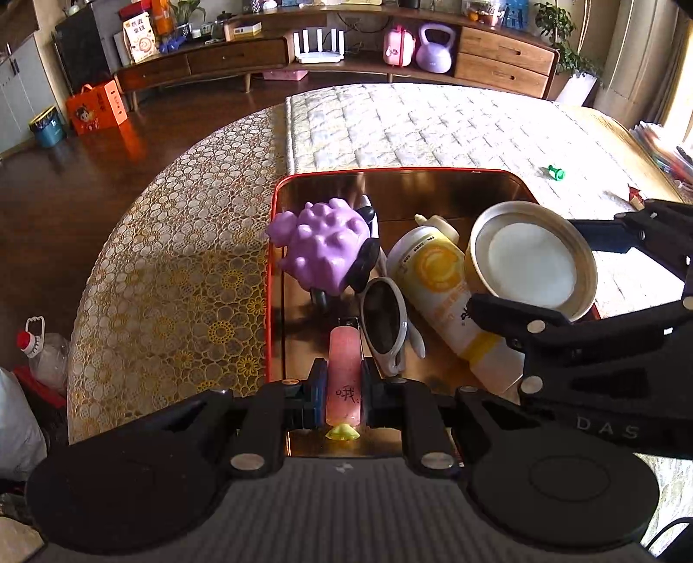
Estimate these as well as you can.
| width of the purple bumpy toy at x=328, y=243 in scene | 51 mm |
| depth of the low wooden sideboard at x=506, y=59 | 1123 mm |
| Distance (the purple bumpy toy at x=328, y=243, the low wooden sideboard at x=506, y=59) | 1655 mm |
